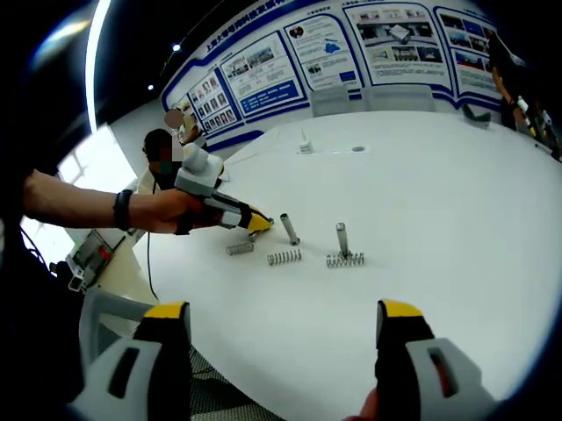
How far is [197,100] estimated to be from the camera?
277.9 centimetres

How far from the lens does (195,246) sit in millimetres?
397

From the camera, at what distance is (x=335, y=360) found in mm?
145

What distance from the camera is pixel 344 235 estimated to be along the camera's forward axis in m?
0.218

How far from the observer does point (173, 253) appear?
1.335 ft

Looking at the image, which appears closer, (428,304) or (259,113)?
(428,304)

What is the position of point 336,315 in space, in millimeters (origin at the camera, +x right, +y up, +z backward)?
(60, -113, -185)

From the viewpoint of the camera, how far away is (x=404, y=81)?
1.212 metres

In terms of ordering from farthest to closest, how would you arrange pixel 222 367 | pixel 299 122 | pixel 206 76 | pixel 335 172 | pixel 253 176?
pixel 206 76
pixel 299 122
pixel 253 176
pixel 335 172
pixel 222 367

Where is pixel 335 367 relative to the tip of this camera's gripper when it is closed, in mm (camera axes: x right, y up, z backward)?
(49, -93, -12)

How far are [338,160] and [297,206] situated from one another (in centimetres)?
20.3

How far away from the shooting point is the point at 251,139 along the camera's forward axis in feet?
9.625

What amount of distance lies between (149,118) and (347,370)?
5.225 m

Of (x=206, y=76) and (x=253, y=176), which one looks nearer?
(x=253, y=176)

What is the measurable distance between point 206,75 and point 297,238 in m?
3.437

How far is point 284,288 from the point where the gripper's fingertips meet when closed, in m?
0.119

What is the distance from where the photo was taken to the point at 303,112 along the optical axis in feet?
7.104

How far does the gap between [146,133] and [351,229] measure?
4929 mm

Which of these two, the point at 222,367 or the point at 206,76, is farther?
the point at 206,76

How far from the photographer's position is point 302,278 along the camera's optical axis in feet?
0.795

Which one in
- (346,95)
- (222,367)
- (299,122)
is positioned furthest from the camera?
(346,95)

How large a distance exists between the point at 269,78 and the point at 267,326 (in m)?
2.674

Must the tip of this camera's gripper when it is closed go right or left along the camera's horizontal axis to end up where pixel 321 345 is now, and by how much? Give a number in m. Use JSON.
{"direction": "right", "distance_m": 0.037}

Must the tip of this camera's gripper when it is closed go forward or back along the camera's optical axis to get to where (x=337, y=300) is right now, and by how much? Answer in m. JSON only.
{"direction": "forward", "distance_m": 0.074}

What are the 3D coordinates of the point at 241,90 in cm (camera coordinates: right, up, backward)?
(-64.5, 192.8, -228.0)

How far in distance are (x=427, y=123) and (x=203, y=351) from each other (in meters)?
0.970

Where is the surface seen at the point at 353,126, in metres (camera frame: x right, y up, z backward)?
(0.294, 0.386, -0.680)
